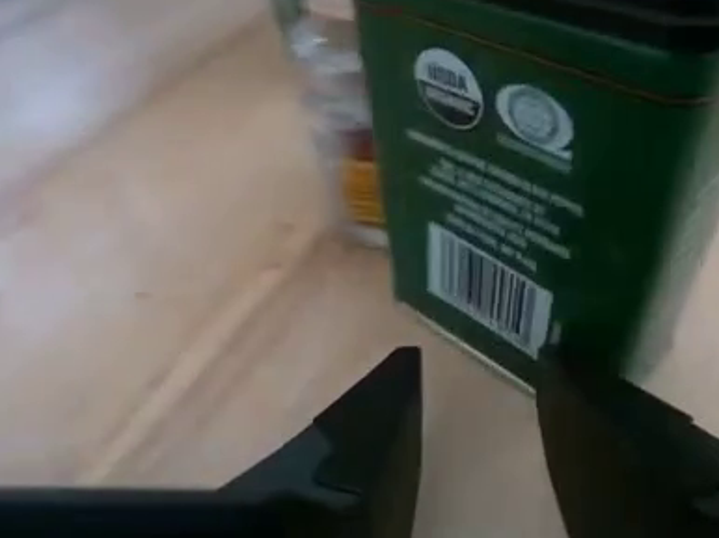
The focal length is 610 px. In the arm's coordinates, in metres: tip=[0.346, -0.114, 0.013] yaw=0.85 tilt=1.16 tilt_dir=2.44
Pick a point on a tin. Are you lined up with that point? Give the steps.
Tin: pixel (570, 136)
Spot straight below the gripper: (461, 418)
Gap right in the picture ≈ 0.013 m
Gap up in the picture ≈ -0.001 m
Picture right, in the arm's axes = (cos(yaw), sin(yaw)) = (cos(0.85), sin(0.85)) = (0.660, 0.751)
Picture up, in the arm's axes = (-sin(yaw), cos(yaw)) = (-0.751, 0.660)
Move = gap right × picture right + gap up × picture up = 0.013 × (0.660, 0.751) + (-0.001) × (-0.751, 0.660) = (0.009, 0.009) m
New position = tip + move = (0.346, -0.114) + (0.009, 0.009) = (0.355, -0.105) m
Length of the move = √(0.009² + 0.009²) = 0.013 m
Lined up (within 0.02 m)? 0.013 < 0.02, so yes
